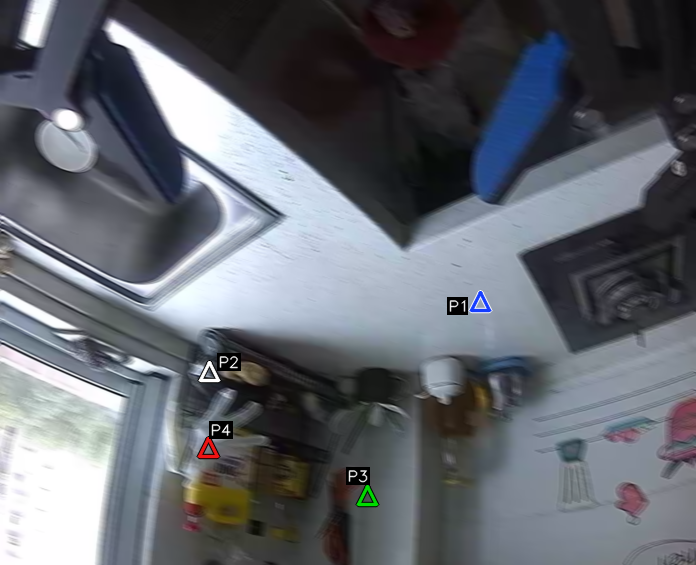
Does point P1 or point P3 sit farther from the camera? Point P3
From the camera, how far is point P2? Approximately 72.1 cm
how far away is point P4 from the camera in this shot Approximately 63.9 cm
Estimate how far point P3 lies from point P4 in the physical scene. Approximately 39.9 cm
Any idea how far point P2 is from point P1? Approximately 52.4 cm
